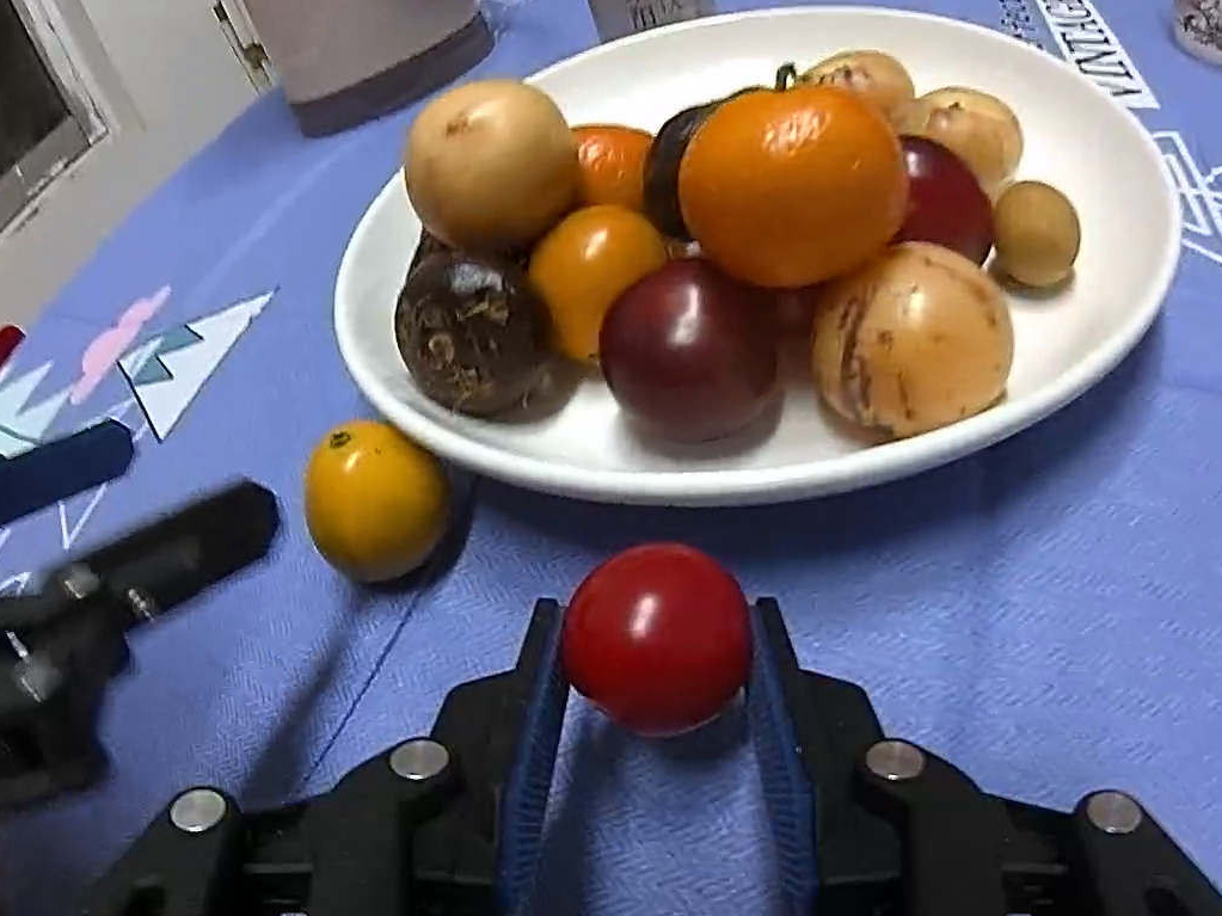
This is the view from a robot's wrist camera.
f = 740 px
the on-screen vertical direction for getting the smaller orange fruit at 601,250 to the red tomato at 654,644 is down
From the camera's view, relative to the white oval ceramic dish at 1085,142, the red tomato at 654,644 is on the left.
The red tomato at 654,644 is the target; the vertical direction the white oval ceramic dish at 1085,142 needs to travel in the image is down.
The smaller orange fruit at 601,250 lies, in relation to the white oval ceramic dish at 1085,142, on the left side of it in the image.
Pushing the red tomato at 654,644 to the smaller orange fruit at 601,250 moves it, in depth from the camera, farther
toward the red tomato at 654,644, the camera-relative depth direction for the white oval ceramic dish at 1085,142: closer
